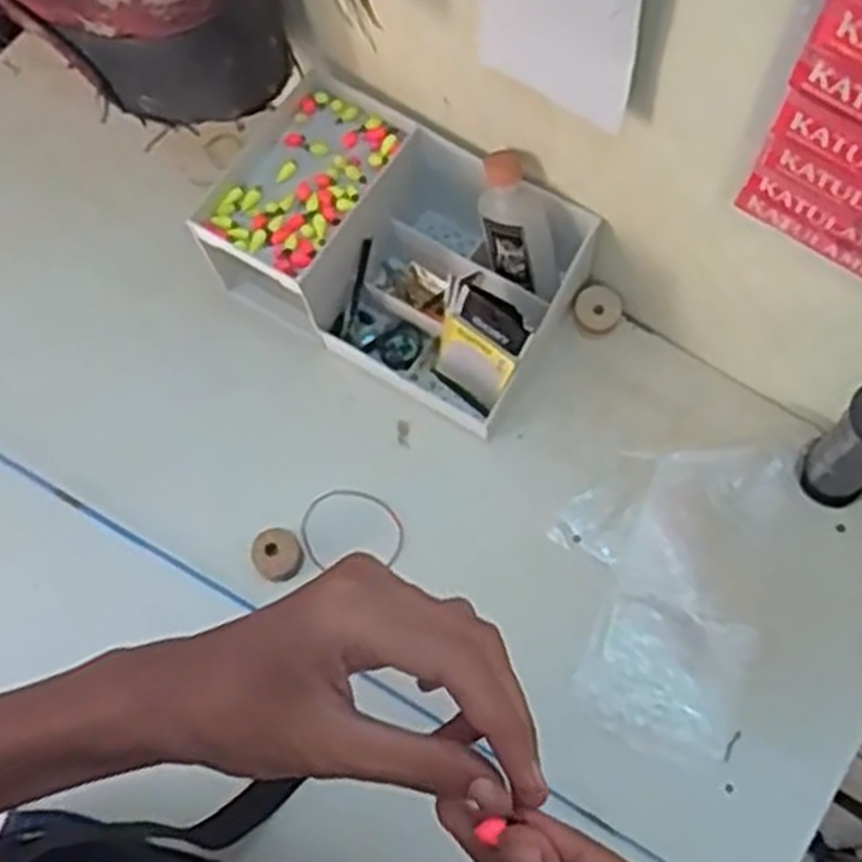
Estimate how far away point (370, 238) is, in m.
0.67
